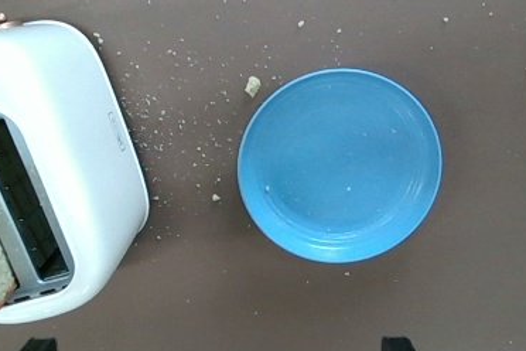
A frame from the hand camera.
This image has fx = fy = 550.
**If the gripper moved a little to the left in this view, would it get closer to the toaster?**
Yes.

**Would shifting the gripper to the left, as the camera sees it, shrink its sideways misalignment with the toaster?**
Yes.

